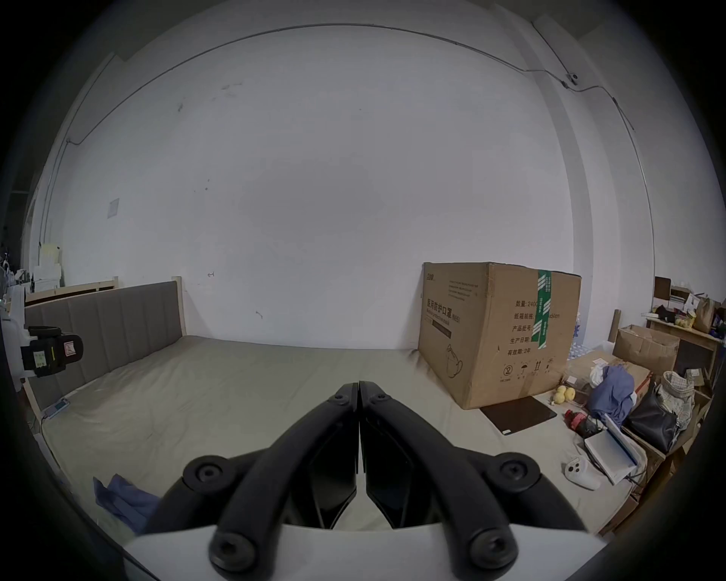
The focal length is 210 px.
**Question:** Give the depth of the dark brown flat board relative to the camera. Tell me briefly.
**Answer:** Roughly 0.526 m from the viewpoint.

